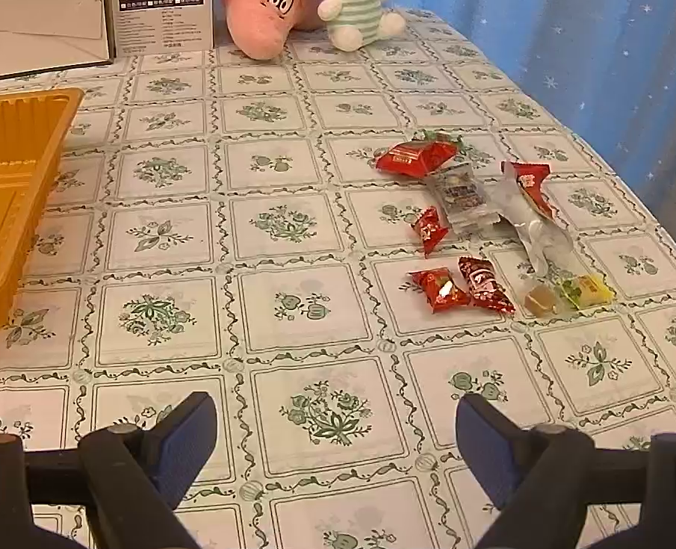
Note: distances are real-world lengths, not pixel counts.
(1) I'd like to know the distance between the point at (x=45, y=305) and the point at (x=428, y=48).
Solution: It's about 61.4 centimeters.
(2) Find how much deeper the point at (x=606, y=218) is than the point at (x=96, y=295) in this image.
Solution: 11.8 centimeters.
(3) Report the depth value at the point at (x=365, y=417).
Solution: Roughly 32.8 centimeters from the viewpoint.
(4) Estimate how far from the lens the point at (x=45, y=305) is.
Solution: Looks like 36.4 centimeters.
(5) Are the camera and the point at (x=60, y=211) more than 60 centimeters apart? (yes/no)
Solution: No
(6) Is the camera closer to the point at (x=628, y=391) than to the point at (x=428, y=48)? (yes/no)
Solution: Yes
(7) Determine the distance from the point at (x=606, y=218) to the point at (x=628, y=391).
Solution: Approximately 20.4 centimeters.
